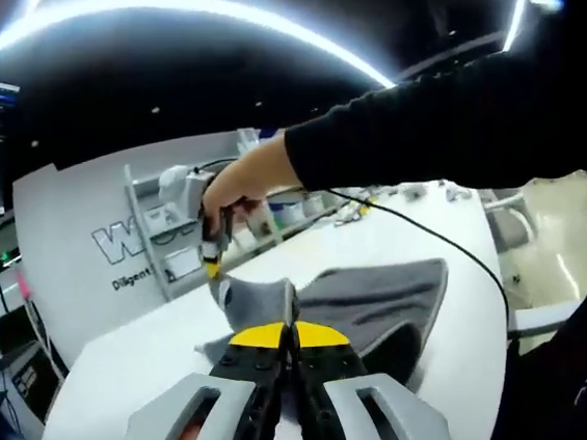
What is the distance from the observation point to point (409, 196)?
102.0 cm

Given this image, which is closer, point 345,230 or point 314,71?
point 345,230

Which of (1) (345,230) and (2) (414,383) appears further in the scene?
(1) (345,230)

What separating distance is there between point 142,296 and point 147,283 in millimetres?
165

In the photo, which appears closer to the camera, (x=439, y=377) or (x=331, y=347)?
(x=331, y=347)

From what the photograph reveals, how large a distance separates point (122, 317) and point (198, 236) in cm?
150.4

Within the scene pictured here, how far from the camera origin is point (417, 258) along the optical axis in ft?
1.37

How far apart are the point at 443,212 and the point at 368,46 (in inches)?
149.10

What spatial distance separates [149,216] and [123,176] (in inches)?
35.90

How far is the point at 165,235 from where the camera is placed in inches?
96.69

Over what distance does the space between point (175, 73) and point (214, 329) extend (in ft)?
8.58

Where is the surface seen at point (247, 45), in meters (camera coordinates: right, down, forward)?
(-0.520, -2.102, 1.989)

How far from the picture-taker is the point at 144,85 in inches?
66.40

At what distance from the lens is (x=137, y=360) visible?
0.36 meters

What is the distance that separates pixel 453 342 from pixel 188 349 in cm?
48.3

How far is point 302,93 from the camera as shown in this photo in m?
3.53

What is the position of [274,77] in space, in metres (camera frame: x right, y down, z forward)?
(-0.259, -2.135, 2.798)

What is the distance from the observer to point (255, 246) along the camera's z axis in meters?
2.70

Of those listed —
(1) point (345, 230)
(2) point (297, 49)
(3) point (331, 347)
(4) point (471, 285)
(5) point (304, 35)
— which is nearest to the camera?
(3) point (331, 347)

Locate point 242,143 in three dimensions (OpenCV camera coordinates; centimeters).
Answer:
(-67.9, -103.3, 280.5)

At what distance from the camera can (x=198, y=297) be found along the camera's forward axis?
82.1 cm

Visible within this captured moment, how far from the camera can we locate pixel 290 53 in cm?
242.8

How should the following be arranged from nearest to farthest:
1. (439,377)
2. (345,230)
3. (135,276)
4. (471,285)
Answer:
(439,377) < (471,285) < (345,230) < (135,276)
